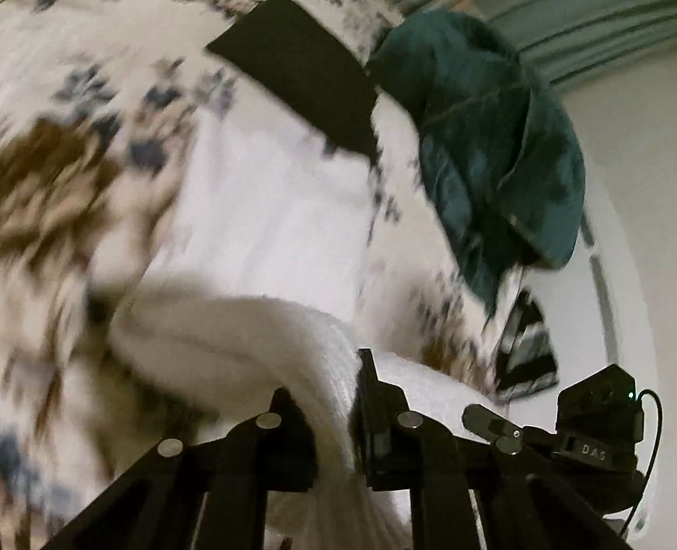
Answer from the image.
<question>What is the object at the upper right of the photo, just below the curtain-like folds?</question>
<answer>A crumpled dark teal cloth or garment</answer>
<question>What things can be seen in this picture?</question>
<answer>A black gripper holding a white cloth, a dark folded cloth, a crumpled teal cloth, a black and white striped item, and a floral bedspread are in view.</answer>
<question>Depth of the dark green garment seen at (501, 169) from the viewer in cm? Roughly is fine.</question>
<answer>67 cm</answer>
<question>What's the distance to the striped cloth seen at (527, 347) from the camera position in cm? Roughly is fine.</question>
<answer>73 cm</answer>
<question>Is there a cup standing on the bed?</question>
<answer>No</answer>
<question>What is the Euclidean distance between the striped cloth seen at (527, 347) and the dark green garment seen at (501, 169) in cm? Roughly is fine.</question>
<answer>46 cm</answer>
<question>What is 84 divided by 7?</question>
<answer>12</answer>
